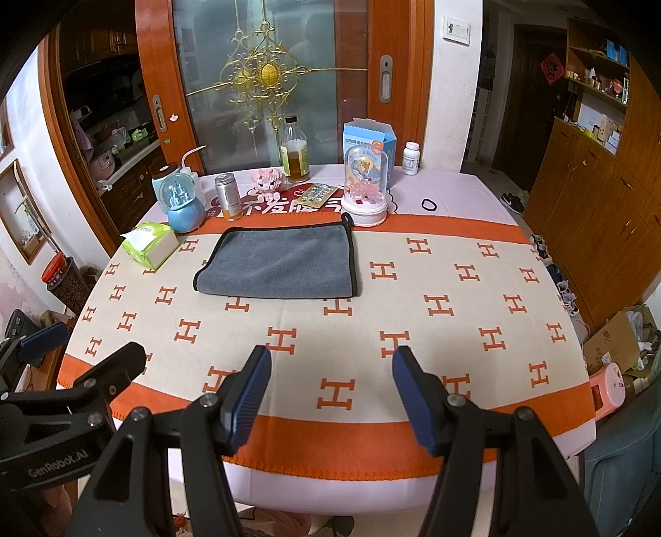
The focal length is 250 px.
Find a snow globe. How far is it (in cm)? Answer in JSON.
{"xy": [366, 161], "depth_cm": 44.9}
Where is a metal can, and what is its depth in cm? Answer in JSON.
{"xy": [226, 183], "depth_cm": 51.3}
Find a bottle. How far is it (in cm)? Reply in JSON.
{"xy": [294, 142], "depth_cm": 60.6}
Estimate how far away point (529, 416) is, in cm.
6.4
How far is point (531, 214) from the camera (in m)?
1.681
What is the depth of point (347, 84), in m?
0.603
